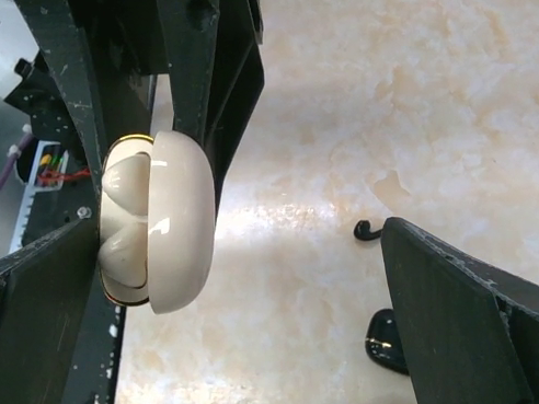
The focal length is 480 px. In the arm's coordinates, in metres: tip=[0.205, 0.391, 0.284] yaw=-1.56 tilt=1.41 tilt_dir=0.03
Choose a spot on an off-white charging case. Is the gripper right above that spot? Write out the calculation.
Off-white charging case: at (157, 195)
Where the gripper would land: (298, 361)
Error right in the image: about -0.017 m
Error up in the image: about -0.001 m
Image right, in the arm's axes = (cos(yaw), sin(yaw)) = (cos(-1.56), sin(-1.56)) = (0.011, -1.000)
Image up, in the arm's axes = (-sin(yaw), cos(yaw)) = (1.000, 0.011)
Move = error right * image right + error up * image up = -0.017 * (0.011, -1.000) + (-0.001) * (1.000, 0.011) = (-0.001, 0.017) m
Target = tip + move = (0.205, 0.391) + (-0.001, 0.017) = (0.204, 0.408) m
Distance to move = sqrt((-0.001)^2 + 0.017^2) = 0.017 m
Lined up (within 0.02 m)? 0.017 < 0.02, so yes
